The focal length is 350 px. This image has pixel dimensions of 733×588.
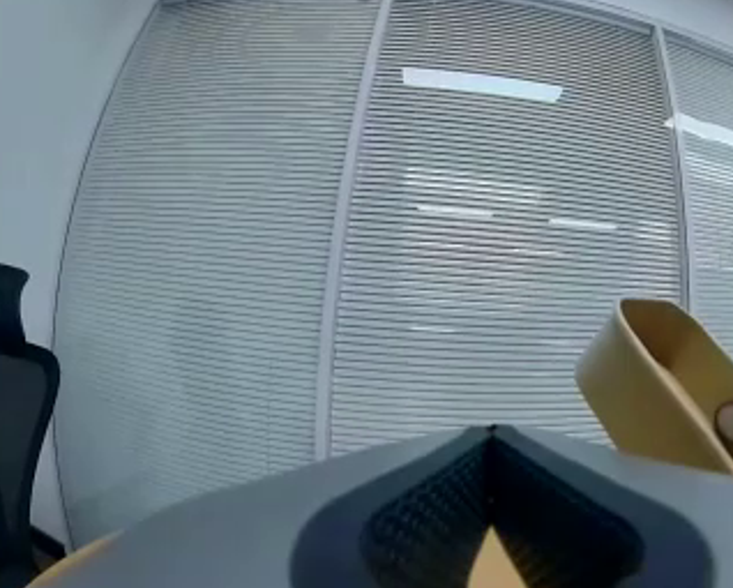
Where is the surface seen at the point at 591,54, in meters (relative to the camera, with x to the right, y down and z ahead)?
(0.692, -0.811, 0.825)

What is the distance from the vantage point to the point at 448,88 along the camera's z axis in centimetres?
90.4

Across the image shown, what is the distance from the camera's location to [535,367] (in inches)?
31.68

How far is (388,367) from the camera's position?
0.878 metres

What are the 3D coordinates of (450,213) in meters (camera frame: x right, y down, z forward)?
(0.213, -0.212, 0.875)

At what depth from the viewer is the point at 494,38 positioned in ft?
2.925

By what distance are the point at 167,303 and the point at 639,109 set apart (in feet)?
5.120

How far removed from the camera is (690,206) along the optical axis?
0.724m

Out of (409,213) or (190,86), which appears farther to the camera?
(190,86)

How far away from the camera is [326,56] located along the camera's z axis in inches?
38.99

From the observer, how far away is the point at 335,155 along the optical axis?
0.951m

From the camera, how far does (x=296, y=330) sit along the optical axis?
0.930 m

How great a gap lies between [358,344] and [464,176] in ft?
1.719

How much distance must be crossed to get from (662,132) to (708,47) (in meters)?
0.569

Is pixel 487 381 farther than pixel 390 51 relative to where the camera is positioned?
No

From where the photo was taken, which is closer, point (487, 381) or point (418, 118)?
point (487, 381)

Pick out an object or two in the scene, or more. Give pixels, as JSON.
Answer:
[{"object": "tilted container", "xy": [678, 383]}]

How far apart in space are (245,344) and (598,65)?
1.372 metres
